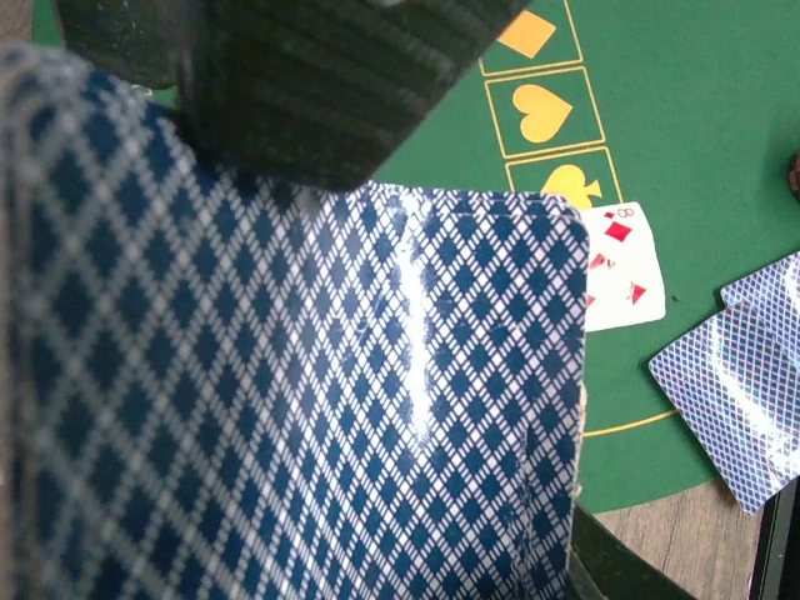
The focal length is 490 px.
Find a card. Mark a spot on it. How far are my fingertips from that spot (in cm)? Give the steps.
Where the fingertips would meet: pixel (408, 482), depth ≈ 9.5 cm
Card: pixel (623, 284), depth ≈ 24.1 cm
Ahead = object depth − fingertip depth = 24.1 − 9.5 = 14.6 cm
Right of the fingertips ≈ 10.7 cm
Down from the fingertips ≈ -4.5 cm
Distance = √(ahead² + right² + down²) = √(14.6² + 10.7² + (-4.5)²) = 18.7 cm
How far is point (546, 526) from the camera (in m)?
0.064
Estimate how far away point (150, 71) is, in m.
0.081
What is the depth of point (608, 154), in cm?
25.1
